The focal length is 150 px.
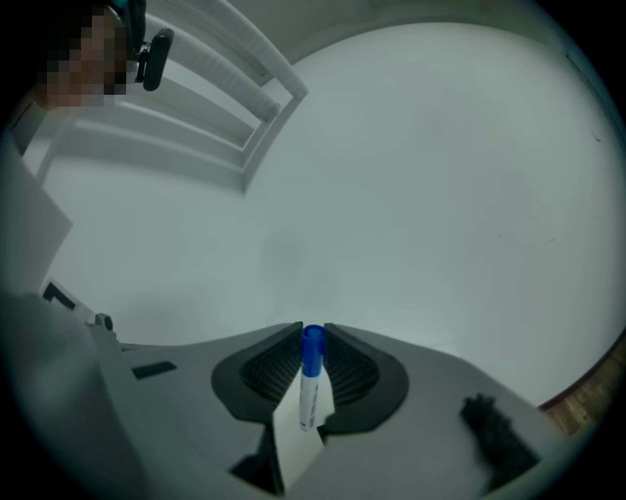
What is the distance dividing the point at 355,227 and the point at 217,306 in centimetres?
65.2

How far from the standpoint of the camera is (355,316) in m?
0.500

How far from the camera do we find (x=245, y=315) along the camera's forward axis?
2.156 ft

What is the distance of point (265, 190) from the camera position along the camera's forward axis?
2.332 feet

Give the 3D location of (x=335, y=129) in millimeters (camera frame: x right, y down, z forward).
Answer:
(94, -520, 528)

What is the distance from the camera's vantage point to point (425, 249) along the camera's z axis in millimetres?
396

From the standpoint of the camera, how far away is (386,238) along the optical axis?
0.454 metres

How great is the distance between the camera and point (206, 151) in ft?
2.022

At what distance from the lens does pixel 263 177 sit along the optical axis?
0.720m

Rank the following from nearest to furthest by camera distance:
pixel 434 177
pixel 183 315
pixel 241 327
pixel 434 177
pixel 183 315
pixel 241 327

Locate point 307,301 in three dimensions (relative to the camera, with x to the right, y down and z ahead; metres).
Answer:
(-0.027, 0.215, 0.594)

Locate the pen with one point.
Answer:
(307, 391)

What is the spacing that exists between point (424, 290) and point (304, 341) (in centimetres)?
46.9

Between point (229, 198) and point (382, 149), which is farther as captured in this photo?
point (229, 198)

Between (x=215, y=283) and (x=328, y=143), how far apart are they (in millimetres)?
781

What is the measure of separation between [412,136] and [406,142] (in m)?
0.036

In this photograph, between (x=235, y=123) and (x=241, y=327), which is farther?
(x=235, y=123)

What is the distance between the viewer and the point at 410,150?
1.316ft
